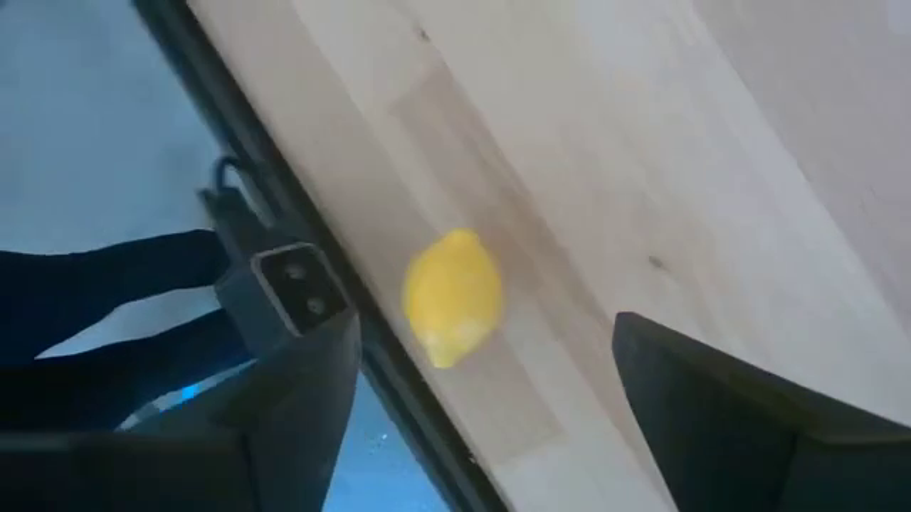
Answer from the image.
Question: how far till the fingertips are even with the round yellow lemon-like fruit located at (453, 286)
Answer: 0.074 m

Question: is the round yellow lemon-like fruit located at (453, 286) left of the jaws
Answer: yes

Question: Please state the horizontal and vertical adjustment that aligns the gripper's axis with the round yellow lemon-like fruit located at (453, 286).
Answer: 0.012 m left, 0.020 m down

